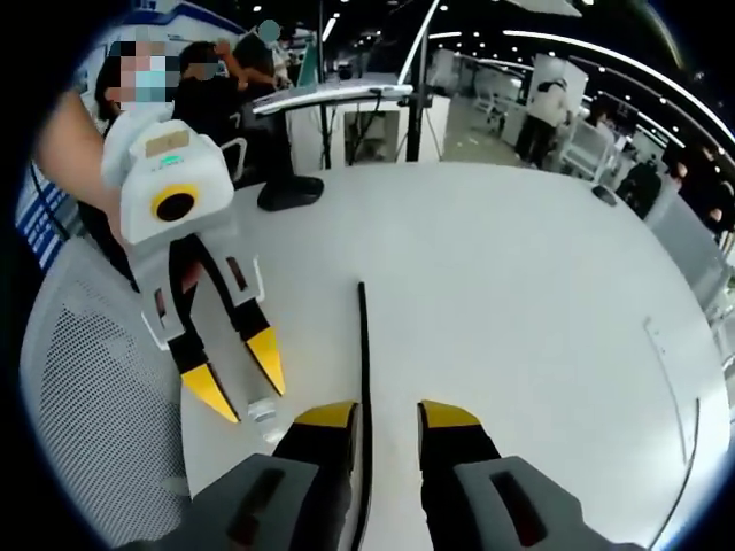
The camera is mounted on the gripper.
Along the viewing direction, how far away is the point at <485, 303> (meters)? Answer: 0.218 m
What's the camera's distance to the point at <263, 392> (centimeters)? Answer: 16.0 cm
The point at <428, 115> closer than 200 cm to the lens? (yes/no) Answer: yes
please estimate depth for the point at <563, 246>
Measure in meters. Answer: 0.286 m
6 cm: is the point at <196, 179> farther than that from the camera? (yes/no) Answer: yes
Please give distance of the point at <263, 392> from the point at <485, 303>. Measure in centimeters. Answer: 21.1 cm
